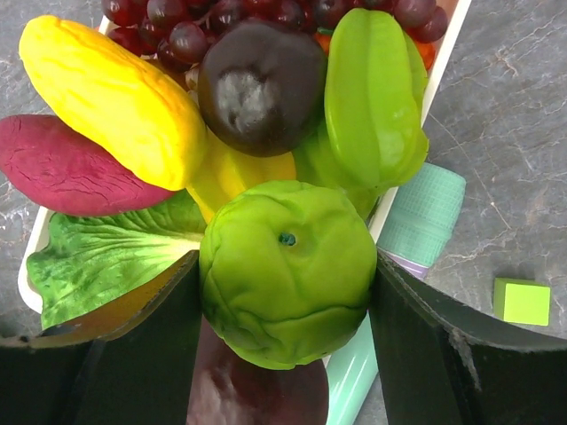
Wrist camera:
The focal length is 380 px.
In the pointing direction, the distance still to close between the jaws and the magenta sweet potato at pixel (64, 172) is 6 cm.
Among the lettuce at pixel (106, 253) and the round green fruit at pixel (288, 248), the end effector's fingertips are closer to the round green fruit.
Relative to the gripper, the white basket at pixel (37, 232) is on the left.
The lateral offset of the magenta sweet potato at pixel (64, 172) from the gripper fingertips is 12 cm to the left.
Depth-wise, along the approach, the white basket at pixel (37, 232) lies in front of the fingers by 7 cm.
